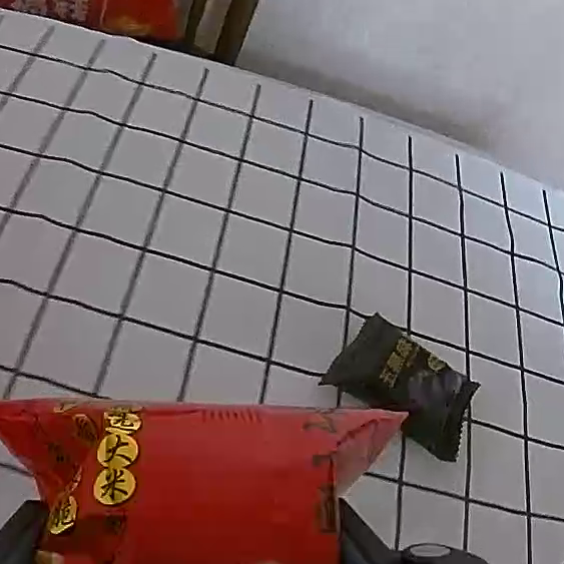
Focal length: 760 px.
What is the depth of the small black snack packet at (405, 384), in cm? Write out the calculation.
Real size ≈ 7.0 cm
Opposite edges: (346, 346), (463, 421)
Apparent size = √((463 − 346)² + (421 − 346)²) = 139 px
Depth = focal length × real size ÷ apparent size = 760 × 7.0 ÷ 139 = 38.3 cm
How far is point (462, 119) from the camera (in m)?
1.172
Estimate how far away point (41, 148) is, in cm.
42.3
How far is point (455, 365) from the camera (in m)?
0.397
